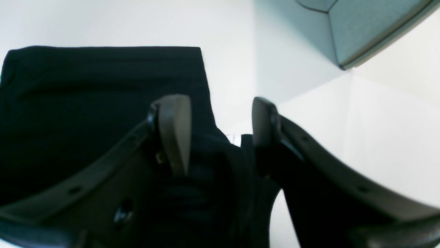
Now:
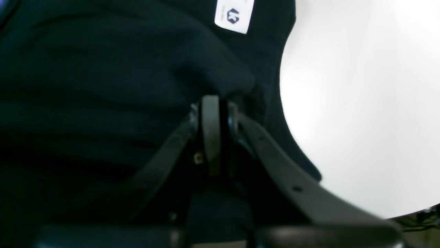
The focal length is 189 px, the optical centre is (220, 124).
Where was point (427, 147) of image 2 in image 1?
out of view
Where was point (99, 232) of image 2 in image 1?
on the gripper
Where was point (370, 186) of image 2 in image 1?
out of view
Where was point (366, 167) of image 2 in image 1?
out of view
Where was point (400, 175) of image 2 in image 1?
out of view
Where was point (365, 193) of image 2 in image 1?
out of view
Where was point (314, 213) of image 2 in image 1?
on the gripper
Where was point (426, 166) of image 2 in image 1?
out of view
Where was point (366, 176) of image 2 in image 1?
out of view
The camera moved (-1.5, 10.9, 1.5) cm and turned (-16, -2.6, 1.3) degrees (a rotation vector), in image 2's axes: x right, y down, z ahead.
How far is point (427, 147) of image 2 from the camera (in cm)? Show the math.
Match in image 1: out of view, so can't triangulate
Estimated depth ≈ 21.3 cm
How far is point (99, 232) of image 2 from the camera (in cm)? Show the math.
Match in image 1: it moves with the camera, so can't triangulate
Estimated depth ≈ 3.9 cm
